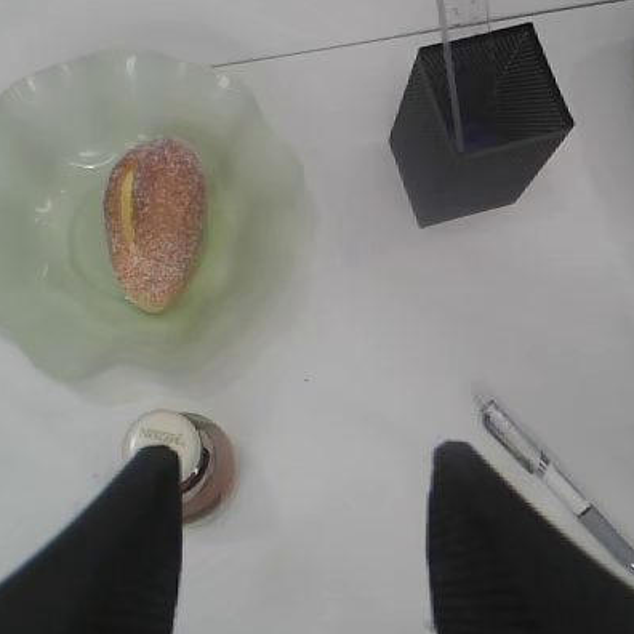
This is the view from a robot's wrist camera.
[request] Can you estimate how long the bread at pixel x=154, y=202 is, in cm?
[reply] 10.7 cm
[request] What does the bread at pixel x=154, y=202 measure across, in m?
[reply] 0.057 m
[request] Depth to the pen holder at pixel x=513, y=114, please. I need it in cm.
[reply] 51.4 cm
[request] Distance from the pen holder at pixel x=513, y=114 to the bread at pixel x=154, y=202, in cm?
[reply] 23.8 cm
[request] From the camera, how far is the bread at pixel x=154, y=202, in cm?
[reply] 47.1 cm
